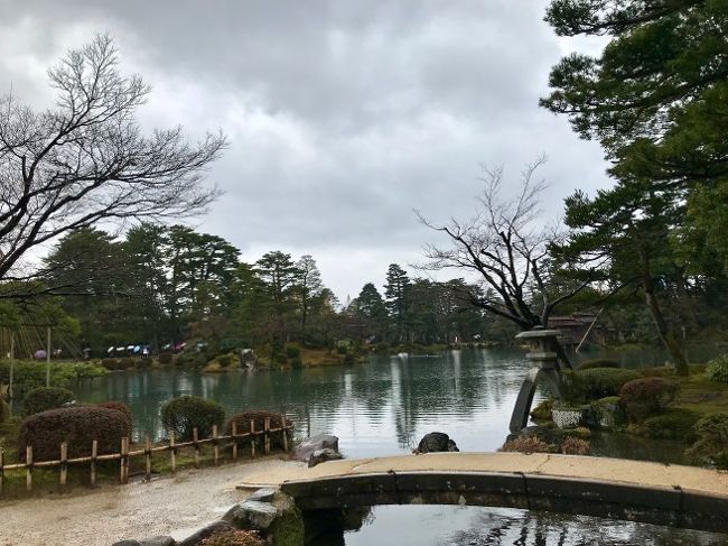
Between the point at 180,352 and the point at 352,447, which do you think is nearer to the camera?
the point at 352,447

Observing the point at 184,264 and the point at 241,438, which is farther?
the point at 184,264

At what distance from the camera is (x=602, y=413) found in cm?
1306

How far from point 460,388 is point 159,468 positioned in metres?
16.2

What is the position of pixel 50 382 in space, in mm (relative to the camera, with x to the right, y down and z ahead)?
(-14180, 4972, 24469)

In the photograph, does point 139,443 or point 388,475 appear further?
point 139,443

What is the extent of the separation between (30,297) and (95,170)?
3.09 m

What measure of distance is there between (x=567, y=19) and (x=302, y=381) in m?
25.9

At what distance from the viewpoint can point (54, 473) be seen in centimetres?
865

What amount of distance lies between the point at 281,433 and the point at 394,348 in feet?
164

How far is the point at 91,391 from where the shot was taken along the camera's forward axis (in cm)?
2922

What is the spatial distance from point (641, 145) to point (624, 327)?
4122 cm

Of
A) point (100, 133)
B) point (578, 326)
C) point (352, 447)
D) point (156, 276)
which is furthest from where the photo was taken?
point (156, 276)

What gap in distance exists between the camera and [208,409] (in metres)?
11.8

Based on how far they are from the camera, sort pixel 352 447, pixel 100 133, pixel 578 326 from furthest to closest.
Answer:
pixel 578 326 → pixel 352 447 → pixel 100 133

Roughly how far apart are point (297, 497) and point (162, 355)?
150 feet

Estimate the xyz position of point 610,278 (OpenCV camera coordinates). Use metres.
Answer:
(8.08, 0.18, 17.67)

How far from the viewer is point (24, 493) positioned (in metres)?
8.05

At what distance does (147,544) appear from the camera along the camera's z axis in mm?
5152

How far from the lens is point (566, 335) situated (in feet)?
126

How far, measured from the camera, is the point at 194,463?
9.99 m

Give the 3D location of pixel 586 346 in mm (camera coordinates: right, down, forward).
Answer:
(18778, 6243, 45625)

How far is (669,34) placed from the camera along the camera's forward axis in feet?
30.0
